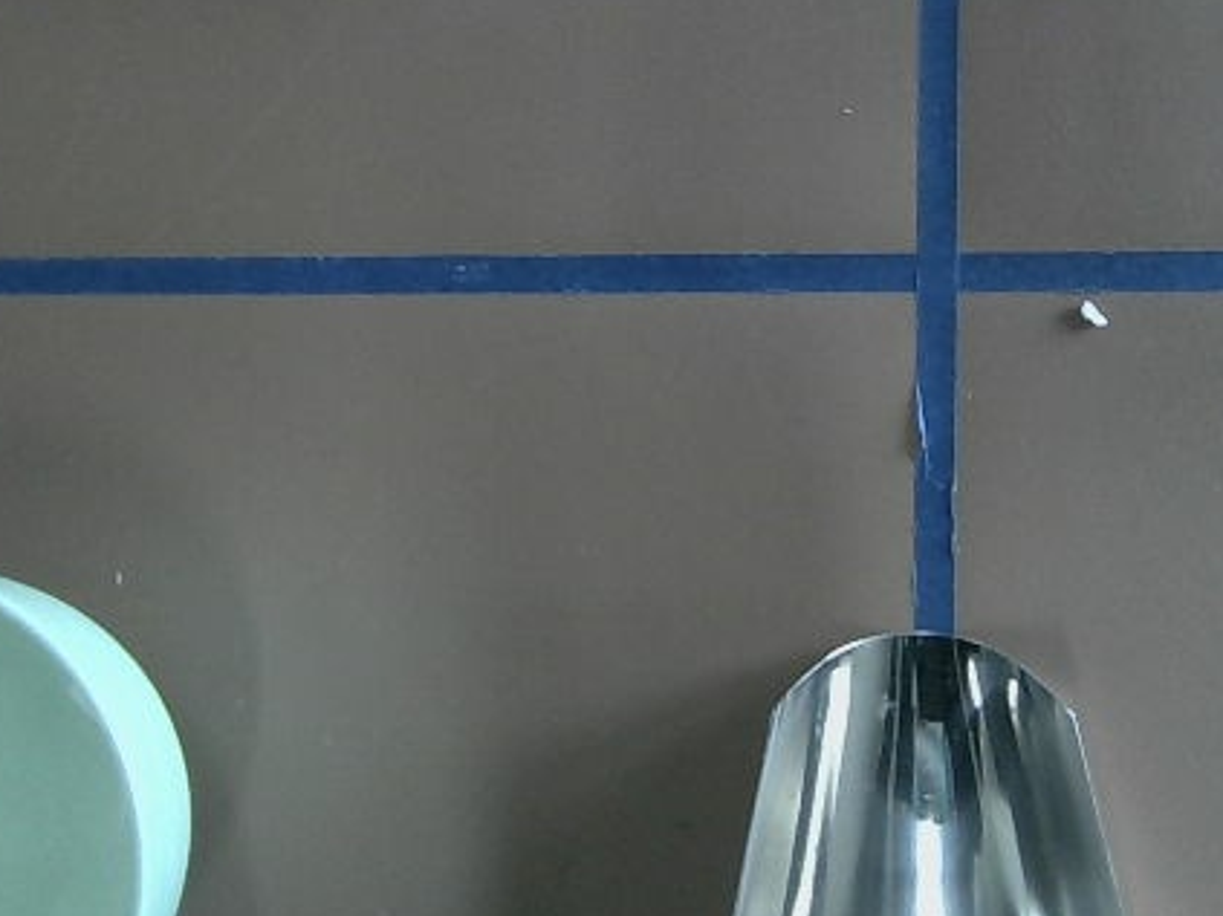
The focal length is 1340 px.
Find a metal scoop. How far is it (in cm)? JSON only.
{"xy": [926, 879], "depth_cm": 31.3}
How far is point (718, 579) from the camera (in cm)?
33.9
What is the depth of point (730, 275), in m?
0.343
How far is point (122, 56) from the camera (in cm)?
36.3
